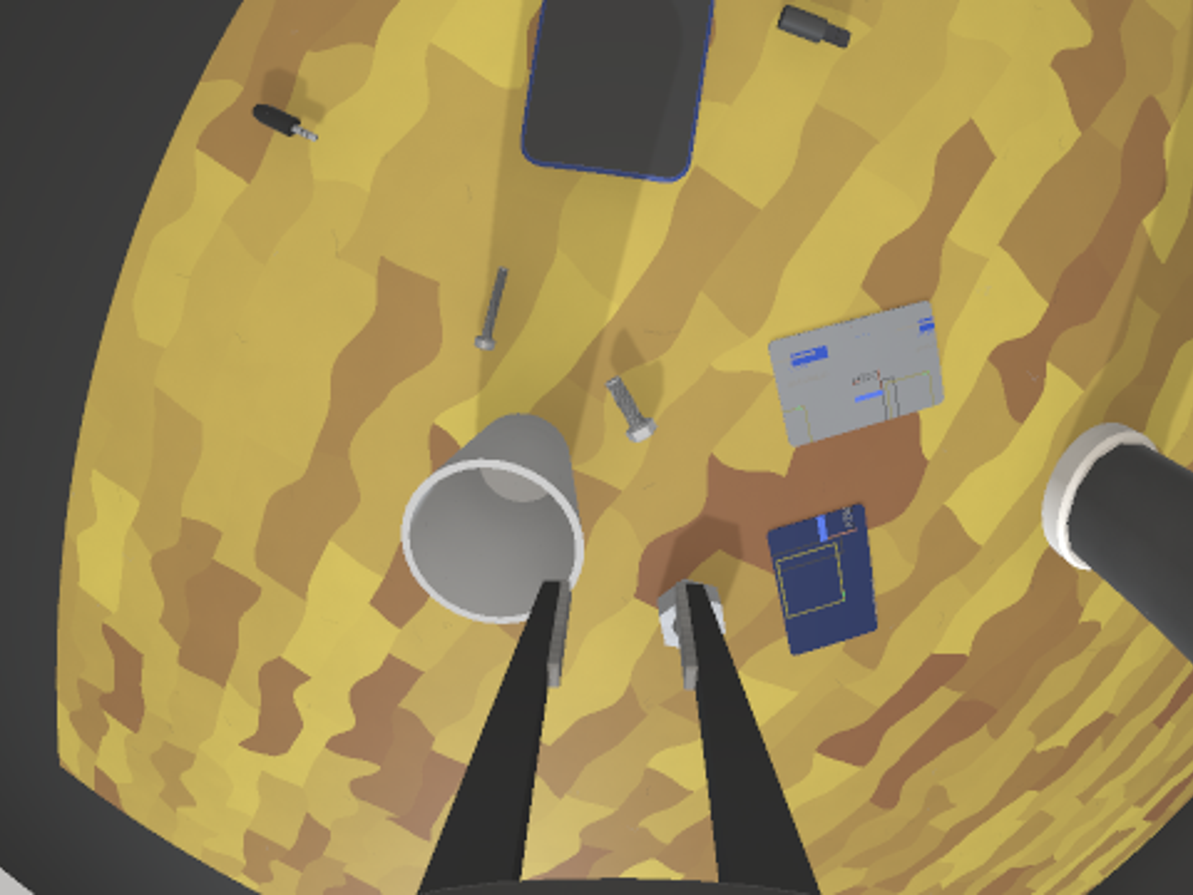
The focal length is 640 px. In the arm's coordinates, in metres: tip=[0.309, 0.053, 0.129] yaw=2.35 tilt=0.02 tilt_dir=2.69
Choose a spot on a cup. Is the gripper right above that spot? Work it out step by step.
Cup: at (498, 523)
Going straight down, the gripper lands at: (617, 420)
Offset right in the image ≈ -0.053 m
Offset up in the image ≈ -0.042 m
Image right, in the arm's axes = (cos(yaw), sin(yaw)) = (cos(2.35), sin(2.35)) = (-0.703, 0.711)
Image up, in the arm's axes = (-sin(yaw), cos(yaw)) = (-0.711, -0.703)
Move = offset right × image right + offset up × image up = -0.053 × (-0.703, 0.711) + (-0.042) × (-0.711, -0.703) = (0.067, -0.008) m
Target = tip + move = (0.309, 0.053) + (0.067, -0.008) = (0.376, 0.045) m
Distance to move = √(0.067² + (-0.008)²) = 0.067 m
Lined up (within 0.02 m)? 0.067 ≥ 0.02, so no
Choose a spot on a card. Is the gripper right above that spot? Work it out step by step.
Card: at (858, 371)
Going straight down, the gripper lands at: (617, 420)
Offset right in the image ≈ 0.116 m
Offset up in the image ≈ 0.028 m
Image right, in the arm's axes = (cos(yaw), sin(yaw)) = (cos(2.35), sin(2.35)) = (-0.703, 0.711)
Image up, in the arm's axes = (-sin(yaw), cos(yaw)) = (-0.711, -0.703)
Move = offset right × image right + offset up × image up = 0.116 × (-0.703, 0.711) + 0.028 × (-0.711, -0.703) = (-0.101, 0.063) m
Target = tip + move = (0.309, 0.053) + (-0.101, 0.063) = (0.208, 0.116) m
Distance to move = √((-0.101)² + 0.063²) = 0.119 m
Lined up (within 0.02 m)? 0.119 ≥ 0.02, so no
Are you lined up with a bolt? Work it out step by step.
Bolt: at (630, 411)
Going straight down, the gripper lands at: (617, 420)
Offset right in the image ≈ 0.006 m
Offset up in the image ≈ 0.007 m
Image right, in the arm's axes = (cos(yaw), sin(yaw)) = (cos(2.35), sin(2.35)) = (-0.703, 0.711)
Image up, in the arm's axes = (-sin(yaw), cos(yaw)) = (-0.711, -0.703)
Move = offset right × image right + offset up × image up = 0.006 × (-0.703, 0.711) + 0.007 × (-0.711, -0.703) = (-0.009, -0.001) m
Target = tip + move = (0.309, 0.053) + (-0.009, -0.001) = (0.300, 0.052) m
Distance to move = √((-0.009)² + (-0.001)²) = 0.009 m
Lined up (within 0.02 m)? 0.009 < 0.02, so yes
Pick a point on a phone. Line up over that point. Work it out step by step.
Phone: at (617, 85)
Going straight down, the gripper lands at: (617, 420)
Offset right in the image ≈ -0.002 m
Offset up in the image ≈ 0.151 m
Image right, in the arm's axes = (cos(yaw), sin(yaw)) = (cos(2.35), sin(2.35)) = (-0.703, 0.711)
Image up, in the arm's axes = (-sin(yaw), cos(yaw)) = (-0.711, -0.703)
Move = offset right × image right + offset up × image up = -0.002 × (-0.703, 0.711) + 0.151 × (-0.711, -0.703) = (-0.106, -0.108) m
Target = tip + move = (0.309, 0.053) + (-0.106, -0.108) = (0.203, -0.055) m
Distance to move = √((-0.106)² + (-0.108)²) = 0.151 m
Already lined up (within 0.02 m)? 0.151 ≥ 0.02, so no
